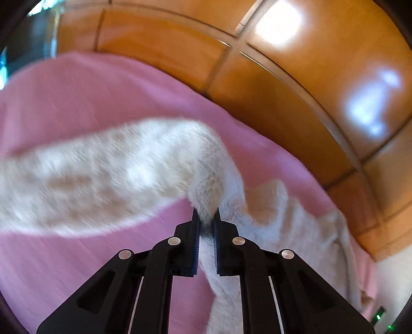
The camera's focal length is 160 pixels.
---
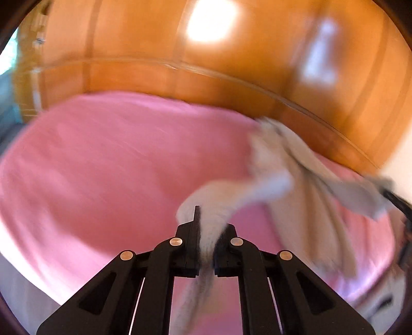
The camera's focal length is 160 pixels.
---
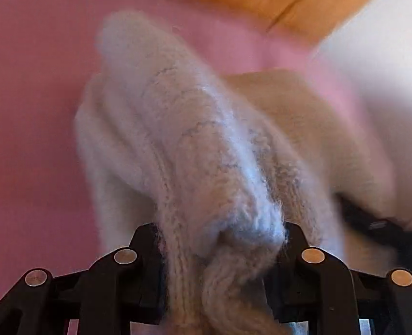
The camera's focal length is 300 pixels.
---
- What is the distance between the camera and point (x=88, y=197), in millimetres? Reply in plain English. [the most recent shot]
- Relative to the camera, point (x=88, y=197) sits at a depth of 181 mm.
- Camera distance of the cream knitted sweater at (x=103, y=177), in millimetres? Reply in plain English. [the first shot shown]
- Along the camera's viewing axis, the cream knitted sweater at (x=103, y=177) is 146 mm out.
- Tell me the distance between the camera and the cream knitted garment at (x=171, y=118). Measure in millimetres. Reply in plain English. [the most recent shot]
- The cream knitted garment at (x=171, y=118) lies at roughly 101 mm from the camera.
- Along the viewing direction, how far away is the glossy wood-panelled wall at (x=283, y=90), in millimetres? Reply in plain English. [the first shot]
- Relative to the camera, the glossy wood-panelled wall at (x=283, y=90) sits at a depth of 259 mm.
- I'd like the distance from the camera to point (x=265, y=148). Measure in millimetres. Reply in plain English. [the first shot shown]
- The distance between the lens and point (x=265, y=148) is 271 mm.
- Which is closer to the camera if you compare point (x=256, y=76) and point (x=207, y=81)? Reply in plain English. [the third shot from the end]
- Between point (x=256, y=76) and point (x=207, y=81), the one closer to the camera is point (x=256, y=76).
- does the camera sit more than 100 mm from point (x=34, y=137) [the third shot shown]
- yep
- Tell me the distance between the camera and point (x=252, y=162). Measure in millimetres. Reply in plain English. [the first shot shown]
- Point (x=252, y=162) sits 241 mm from the camera.
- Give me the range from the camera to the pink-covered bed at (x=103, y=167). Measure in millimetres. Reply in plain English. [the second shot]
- The pink-covered bed at (x=103, y=167) appears at a camera distance of 261 mm.
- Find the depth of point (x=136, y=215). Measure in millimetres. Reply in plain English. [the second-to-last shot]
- Point (x=136, y=215) has a depth from the camera of 223 mm.
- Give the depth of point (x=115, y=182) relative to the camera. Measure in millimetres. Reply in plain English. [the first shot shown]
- Seen from the camera, point (x=115, y=182) lies at a depth of 151 mm.
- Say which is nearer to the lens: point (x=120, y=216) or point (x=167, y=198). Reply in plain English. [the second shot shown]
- The nearer to the camera, of point (x=120, y=216) and point (x=167, y=198), is point (x=120, y=216).
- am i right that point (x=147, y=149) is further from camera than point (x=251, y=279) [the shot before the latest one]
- yep
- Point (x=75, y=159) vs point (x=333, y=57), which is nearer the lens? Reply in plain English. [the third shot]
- When point (x=75, y=159) and point (x=333, y=57) are compared by distance to the camera, the closer is point (x=75, y=159).
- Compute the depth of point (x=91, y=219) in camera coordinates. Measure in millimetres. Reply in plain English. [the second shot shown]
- As far as I can tell, point (x=91, y=219) is 191 mm from the camera.
